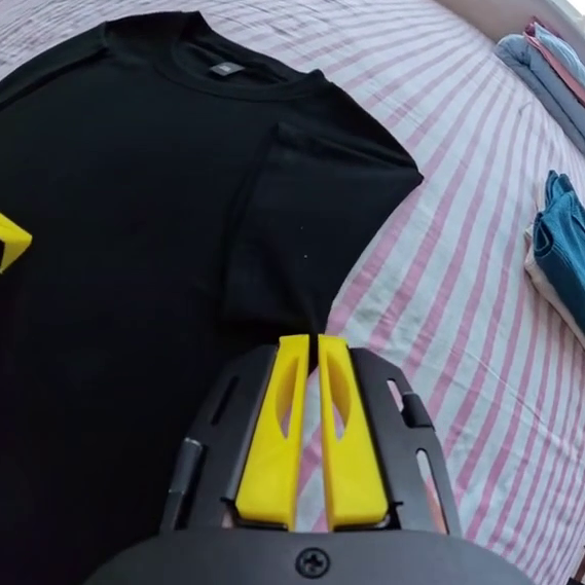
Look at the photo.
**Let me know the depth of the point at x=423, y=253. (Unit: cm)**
about 32.3 centimeters

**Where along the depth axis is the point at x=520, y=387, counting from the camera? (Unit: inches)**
about 11.7 inches

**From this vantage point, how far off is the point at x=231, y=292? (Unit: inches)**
about 9.5 inches

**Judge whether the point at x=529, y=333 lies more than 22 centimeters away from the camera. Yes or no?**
yes

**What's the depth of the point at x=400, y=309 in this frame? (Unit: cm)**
about 29.0 centimeters

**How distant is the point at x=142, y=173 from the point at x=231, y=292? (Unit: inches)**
about 6.5 inches

